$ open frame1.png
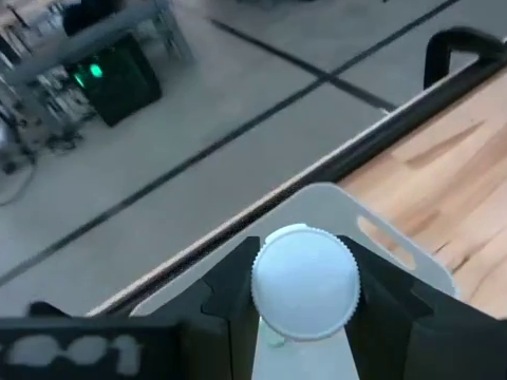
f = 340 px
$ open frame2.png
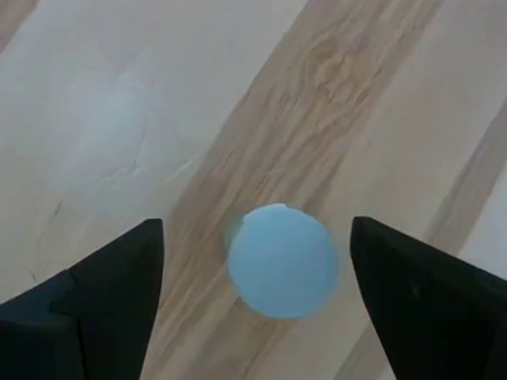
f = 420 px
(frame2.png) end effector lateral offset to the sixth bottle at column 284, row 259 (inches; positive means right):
0.2
